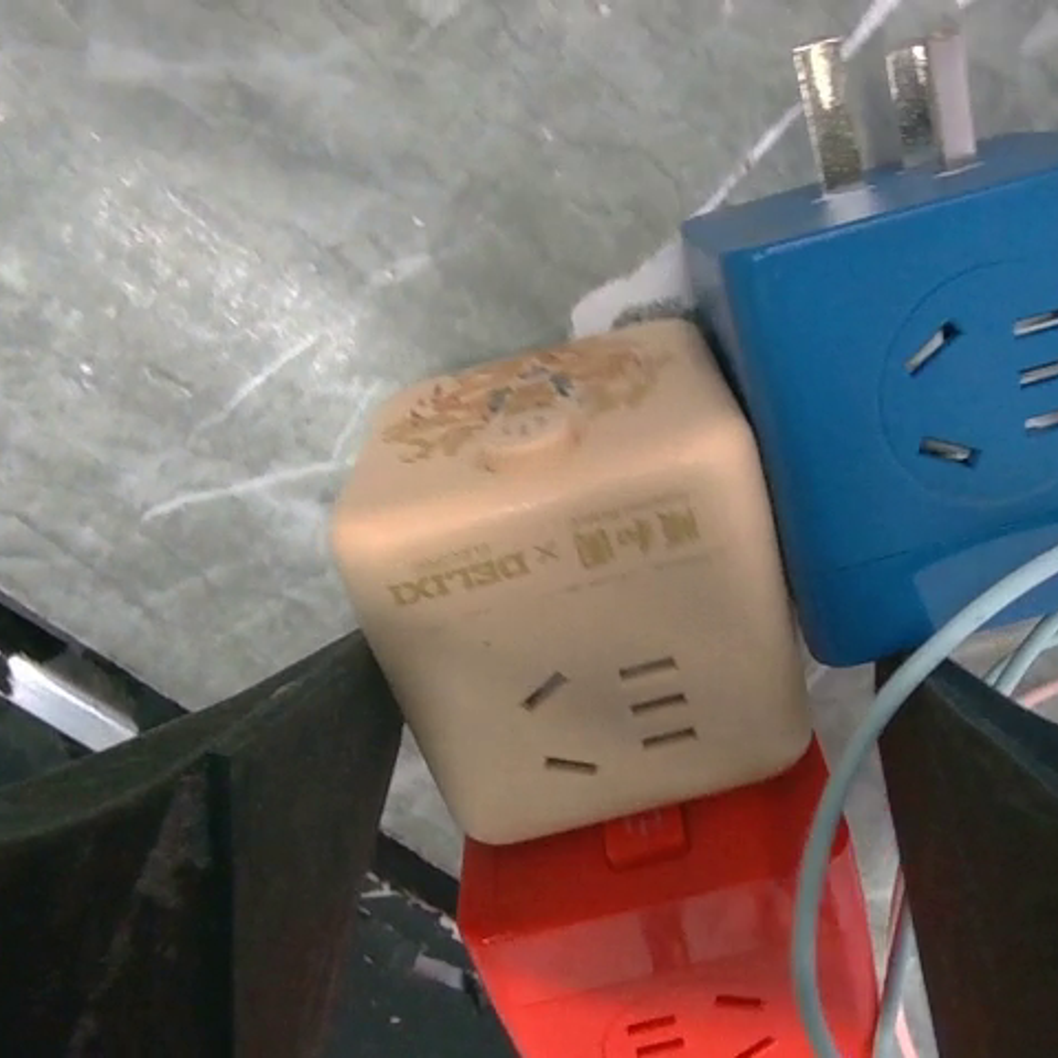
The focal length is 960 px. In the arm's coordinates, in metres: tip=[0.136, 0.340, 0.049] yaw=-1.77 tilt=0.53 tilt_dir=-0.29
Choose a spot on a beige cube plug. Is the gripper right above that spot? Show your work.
Beige cube plug: at (554, 541)
Where the gripper would land: (635, 644)
Gap right in the picture ≈ -0.010 m
Gap up in the picture ≈ 0.028 m
Picture right, in the arm's axes = (cos(yaw), sin(yaw)) = (cos(-1.77), sin(-1.77)) = (-0.198, -0.980)
Picture up, in the arm's axes = (-sin(yaw), cos(yaw)) = (0.980, -0.198)
Move = gap right · picture right + gap up · picture up = -0.010 · (-0.198, -0.980) + 0.028 · (0.980, -0.198) = (0.029, 0.004) m
Target = tip + move = (0.136, 0.340) + (0.029, 0.004) = (0.165, 0.344) m
Distance to move = √(0.029² + 0.004²) = 0.029 m
Lined up (within 0.02 m)? 0.029 ≥ 0.02, so no
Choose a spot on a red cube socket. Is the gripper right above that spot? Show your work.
Red cube socket: at (624, 915)
Where the gripper would land: (635, 644)
Gap right in the picture ≈ -0.002 m
Gap up in the picture ≈ -0.029 m
Picture right, in the arm's axes = (cos(yaw), sin(yaw)) = (cos(-1.77), sin(-1.77)) = (-0.198, -0.980)
Picture up, in the arm's axes = (-sin(yaw), cos(yaw)) = (0.980, -0.198)
Move = gap right · picture right + gap up · picture up = -0.002 · (-0.198, -0.980) + (-0.029) · (0.980, -0.198) = (-0.028, 0.008) m
Target = tip + move = (0.136, 0.340) + (-0.028, 0.008) = (0.108, 0.348) m
Distance to move = √((-0.028)² + 0.008²) = 0.029 m
Lined up (within 0.02 m)? 0.029 ≥ 0.02, so no
